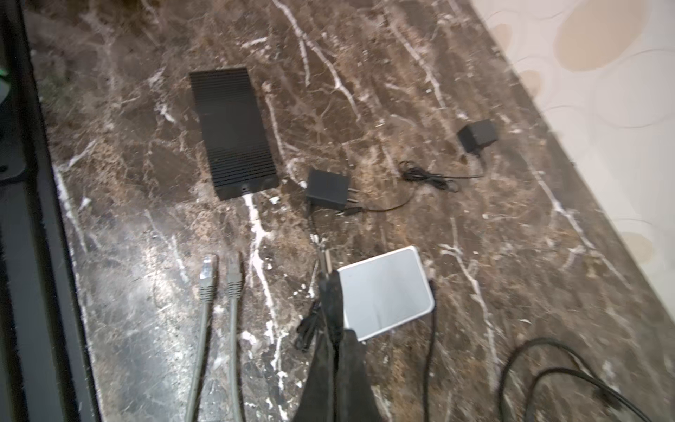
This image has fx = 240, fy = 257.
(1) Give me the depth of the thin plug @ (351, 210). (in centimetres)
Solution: 29.3 cm.
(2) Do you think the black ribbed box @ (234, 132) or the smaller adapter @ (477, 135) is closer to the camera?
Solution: The black ribbed box.
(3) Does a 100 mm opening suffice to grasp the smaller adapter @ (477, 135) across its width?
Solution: Yes.
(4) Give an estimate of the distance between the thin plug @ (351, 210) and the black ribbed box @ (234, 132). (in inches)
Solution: 6.2 in.
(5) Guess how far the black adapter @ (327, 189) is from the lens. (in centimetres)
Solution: 26.9 cm.
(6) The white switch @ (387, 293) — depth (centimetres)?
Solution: 25.5 cm.
